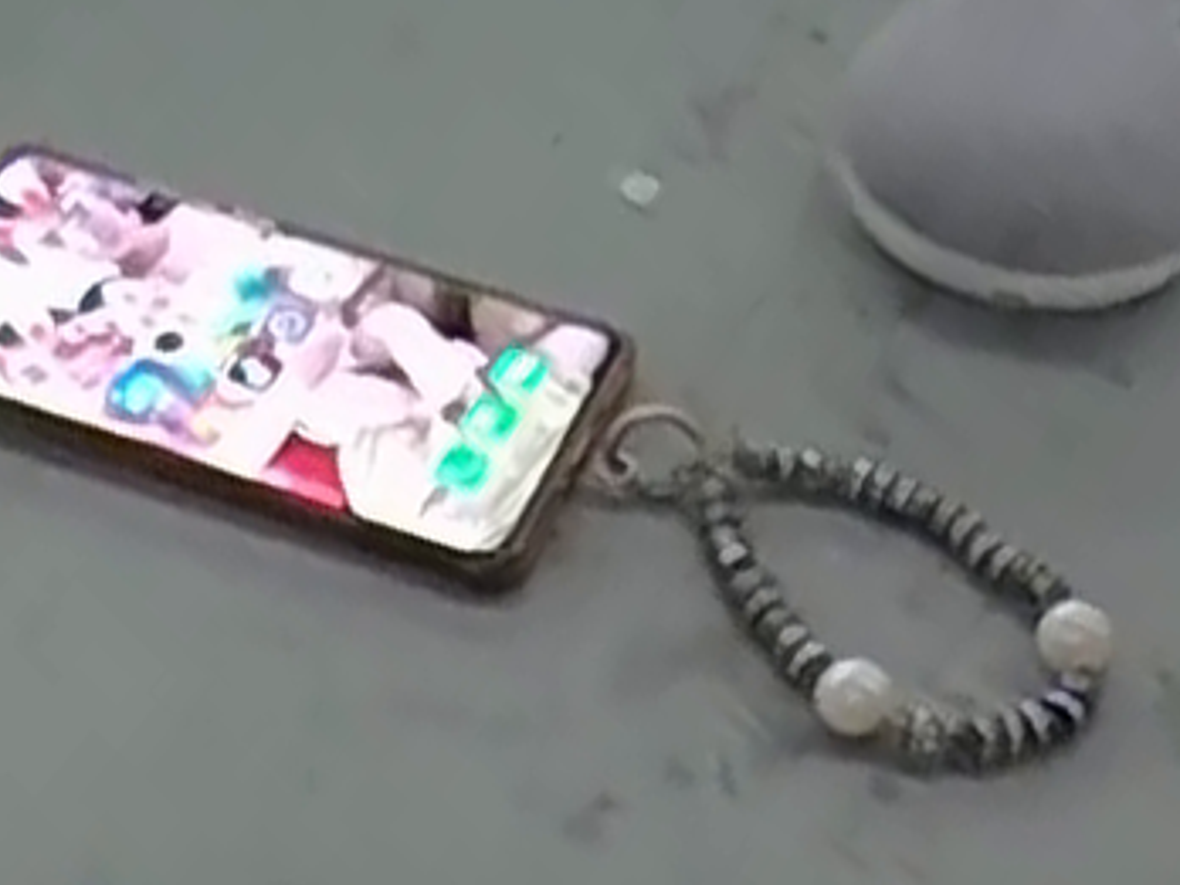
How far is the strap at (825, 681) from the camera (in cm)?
49.2
